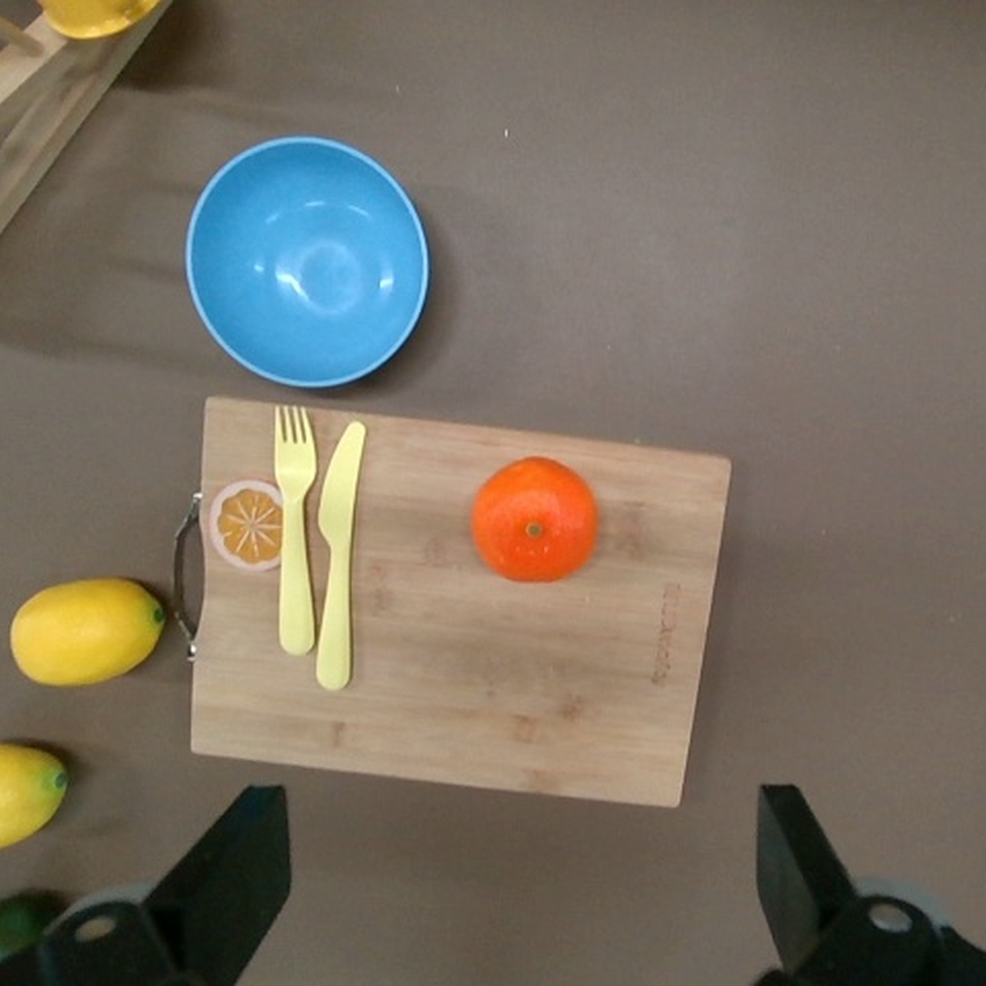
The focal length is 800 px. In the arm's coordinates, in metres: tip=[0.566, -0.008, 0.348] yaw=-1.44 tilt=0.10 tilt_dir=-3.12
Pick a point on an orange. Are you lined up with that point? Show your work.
Orange: at (535, 518)
Where the gripper would land: (562, 517)
Offset right in the image ≈ -0.015 m
Offset up in the image ≈ 0.000 m
Image right, in the arm's axes = (cos(yaw), sin(yaw)) = (cos(-1.44), sin(-1.44)) = (0.130, -0.991)
Image up, in the arm's axes = (-sin(yaw), cos(yaw)) = (0.991, 0.130)
Move = offset right * image right + offset up * image up = -0.015 * (0.130, -0.991) + 0.000 * (0.991, 0.130) = (-0.002, 0.015) m
New position = tip + move = (0.566, -0.008) + (-0.002, 0.015) = (0.564, 0.007) m
Distance to move = sqrt((-0.002)^2 + 0.015^2) = 0.015 m
Lined up (within 0.02 m)? 0.015 < 0.02, so yes
